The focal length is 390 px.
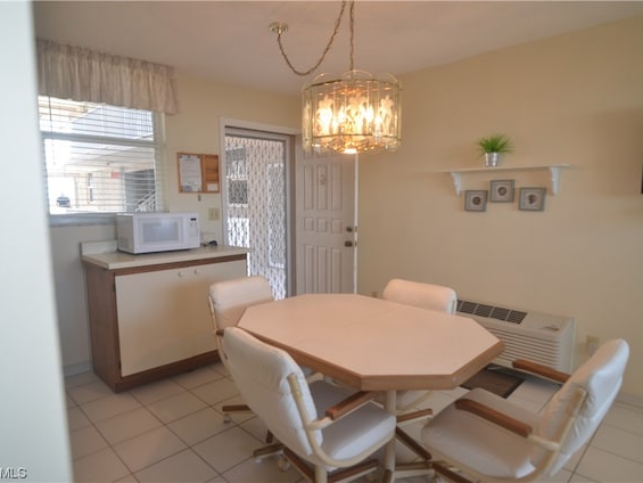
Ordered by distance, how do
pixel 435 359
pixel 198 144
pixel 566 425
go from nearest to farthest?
pixel 566 425, pixel 435 359, pixel 198 144

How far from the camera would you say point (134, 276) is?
8.66ft

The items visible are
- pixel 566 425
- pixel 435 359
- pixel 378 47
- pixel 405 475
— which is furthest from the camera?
pixel 378 47

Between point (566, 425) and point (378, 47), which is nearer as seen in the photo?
point (566, 425)

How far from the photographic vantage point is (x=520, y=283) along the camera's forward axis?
116 inches

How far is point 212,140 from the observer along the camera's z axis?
3533mm

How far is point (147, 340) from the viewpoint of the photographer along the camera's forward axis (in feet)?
9.03

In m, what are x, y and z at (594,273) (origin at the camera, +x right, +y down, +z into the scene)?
(1.82, 0.22, 2.62)

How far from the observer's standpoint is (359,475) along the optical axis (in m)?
1.77

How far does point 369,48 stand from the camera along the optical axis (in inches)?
111

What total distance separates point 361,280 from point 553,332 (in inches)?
69.3

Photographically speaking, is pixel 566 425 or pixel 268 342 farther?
pixel 268 342

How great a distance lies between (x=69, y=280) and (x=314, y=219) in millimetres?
2323

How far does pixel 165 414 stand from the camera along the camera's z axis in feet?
8.01

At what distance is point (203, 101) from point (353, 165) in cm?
151

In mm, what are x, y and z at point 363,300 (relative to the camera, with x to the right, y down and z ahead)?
(260, 364, 2421)

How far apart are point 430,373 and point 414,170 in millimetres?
2375

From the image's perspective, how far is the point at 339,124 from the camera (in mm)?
1761

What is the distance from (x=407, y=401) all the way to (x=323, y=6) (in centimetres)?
218

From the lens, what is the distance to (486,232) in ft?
10.2

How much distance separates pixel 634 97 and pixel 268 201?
130 inches

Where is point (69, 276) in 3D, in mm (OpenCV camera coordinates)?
(-1880, 259, 2876)

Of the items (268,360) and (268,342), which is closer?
(268,360)
